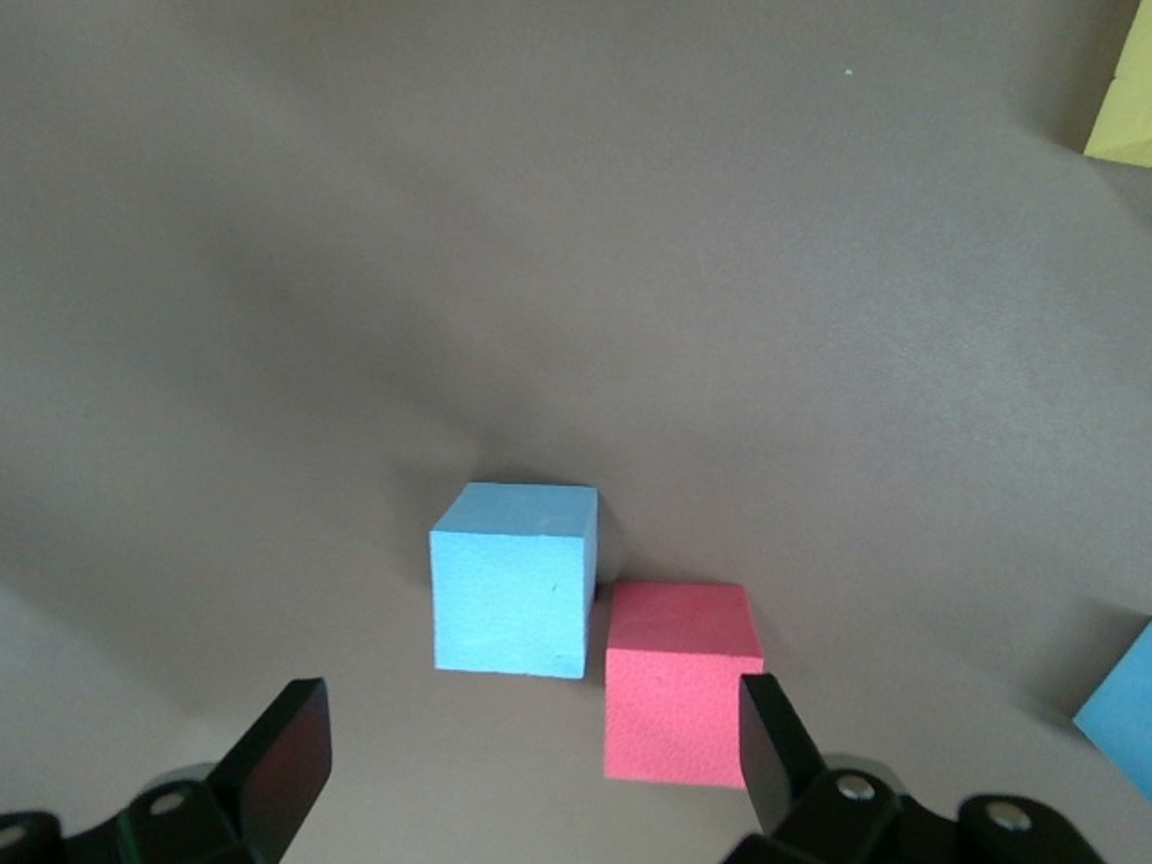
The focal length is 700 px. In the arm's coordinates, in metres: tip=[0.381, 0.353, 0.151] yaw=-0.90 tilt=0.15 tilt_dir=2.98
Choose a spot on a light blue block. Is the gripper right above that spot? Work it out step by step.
Light blue block: at (1113, 719)
Spot straight below the gripper: (574, 551)
Gap right in the image ~ 0.226 m
Gap up in the image ~ -0.093 m
Image right, in the arm's axes = (cos(yaw), sin(yaw)) = (cos(-0.90), sin(-0.90)) = (0.622, -0.783)
Image up, in the arm's axes = (-sin(yaw), cos(yaw)) = (0.783, 0.622)
Move = gap right * image right + gap up * image up = 0.226 * (0.622, -0.783) + (-0.093) * (0.783, 0.622) = (0.068, -0.235) m
Target = tip + move = (0.381, 0.353) + (0.068, -0.235) = (0.449, 0.118) m
Length of the move = sqrt(0.068**2 + (-0.235)**2) = 0.245 m
Lined up (within 0.02 m)? 0.245 >= 0.02, so no
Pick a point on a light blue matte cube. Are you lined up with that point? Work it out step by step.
Light blue matte cube: at (513, 544)
Spot straight below the gripper: (574, 551)
Gap right in the image ~ -0.022 m
Gap up in the image ~ 0.002 m
Image right, in the arm's axes = (cos(yaw), sin(yaw)) = (cos(-0.90), sin(-0.90)) = (0.622, -0.783)
Image up, in the arm's axes = (-sin(yaw), cos(yaw)) = (0.783, 0.622)
Move = gap right * image right + gap up * image up = -0.022 * (0.622, -0.783) + 0.002 * (0.783, 0.622) = (-0.012, 0.018) m
Target = tip + move = (0.381, 0.353) + (-0.012, 0.018) = (0.369, 0.371) m
Length of the move = sqrt((-0.012)**2 + 0.018**2) = 0.022 m
Lined up (within 0.02 m)? 0.022 >= 0.02, so no
